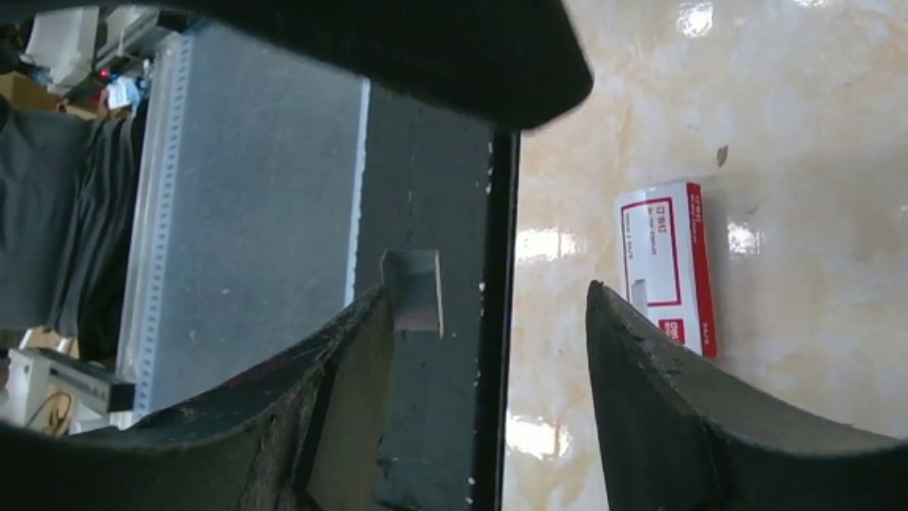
1. how far is the box @ (666, 269) in front of gripper along the direction its pointing
Around 6.1 centimetres forward.
2. In the left-right direction, how far is the box @ (666, 269) from the fingers?
Around 6.7 centimetres to the right.
